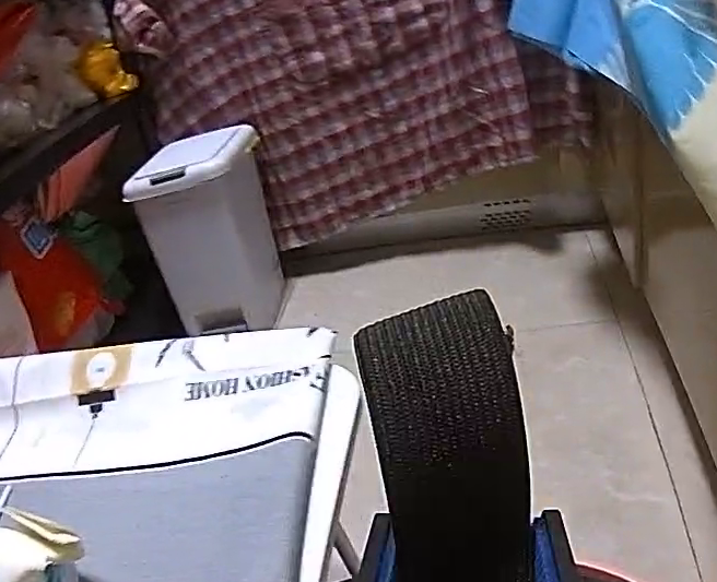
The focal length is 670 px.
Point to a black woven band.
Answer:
[454,465]

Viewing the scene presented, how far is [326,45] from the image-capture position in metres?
1.142

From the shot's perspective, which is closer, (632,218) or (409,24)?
(632,218)

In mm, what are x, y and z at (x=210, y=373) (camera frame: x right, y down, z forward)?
(-120, 64, 530)

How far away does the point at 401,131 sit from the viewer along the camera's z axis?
3.949 feet

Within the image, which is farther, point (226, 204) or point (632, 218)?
point (226, 204)

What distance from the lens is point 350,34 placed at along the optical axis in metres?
1.128

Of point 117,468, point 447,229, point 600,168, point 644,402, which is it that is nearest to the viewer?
point 117,468

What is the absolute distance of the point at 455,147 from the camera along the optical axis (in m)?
1.196

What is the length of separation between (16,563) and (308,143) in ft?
3.254

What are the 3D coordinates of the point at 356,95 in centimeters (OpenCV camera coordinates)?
(-1.0, -35.3, 118.0)

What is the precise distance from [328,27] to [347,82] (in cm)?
10.7

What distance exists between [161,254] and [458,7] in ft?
2.151

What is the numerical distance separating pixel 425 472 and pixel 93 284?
110.8 cm

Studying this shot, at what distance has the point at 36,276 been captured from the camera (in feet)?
3.139

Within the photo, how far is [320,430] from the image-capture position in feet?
1.496

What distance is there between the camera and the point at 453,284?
1226 mm

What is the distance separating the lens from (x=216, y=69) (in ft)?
3.892
